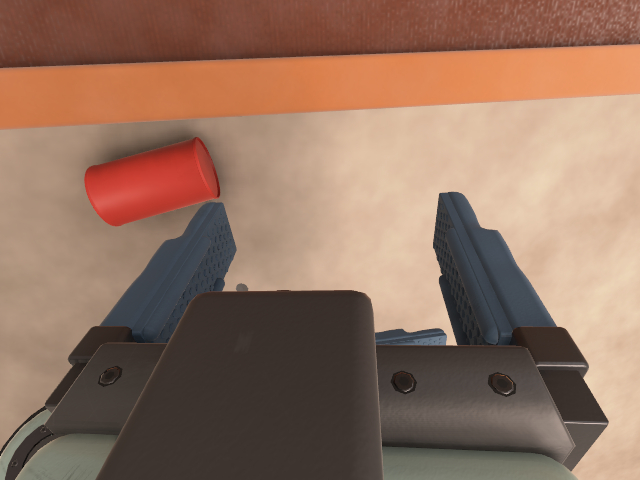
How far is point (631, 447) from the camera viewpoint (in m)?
0.824

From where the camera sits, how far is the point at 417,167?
1.525 ft

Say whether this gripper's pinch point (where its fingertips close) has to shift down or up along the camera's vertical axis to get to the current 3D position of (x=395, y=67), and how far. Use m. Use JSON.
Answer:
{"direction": "up", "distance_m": 0.161}

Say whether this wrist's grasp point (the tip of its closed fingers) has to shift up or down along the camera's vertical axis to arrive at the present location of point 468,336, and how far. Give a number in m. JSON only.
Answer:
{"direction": "down", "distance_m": 0.038}

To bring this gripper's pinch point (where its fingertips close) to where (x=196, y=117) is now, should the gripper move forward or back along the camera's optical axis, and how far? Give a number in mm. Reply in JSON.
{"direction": "forward", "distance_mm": 169}

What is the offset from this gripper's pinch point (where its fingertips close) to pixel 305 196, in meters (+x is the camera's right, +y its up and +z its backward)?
(-0.024, 0.051, -0.300)

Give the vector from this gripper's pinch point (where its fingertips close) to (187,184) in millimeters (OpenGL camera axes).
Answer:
(-145, 51, -204)

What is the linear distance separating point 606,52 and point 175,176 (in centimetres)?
46.9

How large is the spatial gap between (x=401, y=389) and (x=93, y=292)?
1.715 feet

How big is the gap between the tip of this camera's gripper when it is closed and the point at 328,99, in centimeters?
22.0

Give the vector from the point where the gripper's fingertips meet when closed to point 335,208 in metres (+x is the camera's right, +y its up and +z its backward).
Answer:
(0.017, 0.036, -0.313)

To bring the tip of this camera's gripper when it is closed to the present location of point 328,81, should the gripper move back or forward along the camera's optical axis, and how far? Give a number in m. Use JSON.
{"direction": "forward", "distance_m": 0.171}

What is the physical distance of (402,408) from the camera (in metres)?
0.061

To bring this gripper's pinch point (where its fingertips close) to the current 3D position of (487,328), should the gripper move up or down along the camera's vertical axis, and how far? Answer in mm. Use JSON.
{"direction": "down", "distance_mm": 30}

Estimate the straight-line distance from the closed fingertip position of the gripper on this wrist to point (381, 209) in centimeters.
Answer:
33.6

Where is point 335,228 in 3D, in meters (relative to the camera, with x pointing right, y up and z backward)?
(0.022, 0.016, -0.483)

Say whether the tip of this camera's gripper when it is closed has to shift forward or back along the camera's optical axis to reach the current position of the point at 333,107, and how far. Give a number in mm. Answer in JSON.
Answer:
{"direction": "forward", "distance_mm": 182}

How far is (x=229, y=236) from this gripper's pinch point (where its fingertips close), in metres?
0.047

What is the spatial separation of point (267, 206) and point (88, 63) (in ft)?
0.766

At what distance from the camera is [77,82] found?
300mm
